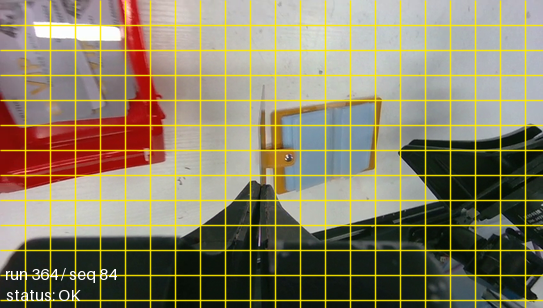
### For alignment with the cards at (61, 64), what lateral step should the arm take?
15.9 cm left, more or less.

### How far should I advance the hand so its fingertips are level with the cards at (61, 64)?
10.8 cm along the approach axis.

